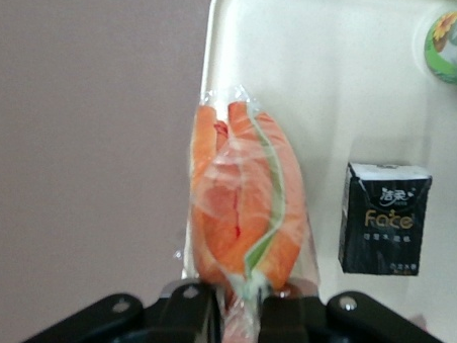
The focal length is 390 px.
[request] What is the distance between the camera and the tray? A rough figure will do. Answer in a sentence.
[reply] From the lens, the tray is about 265 mm away.
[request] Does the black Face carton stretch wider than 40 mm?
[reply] Yes
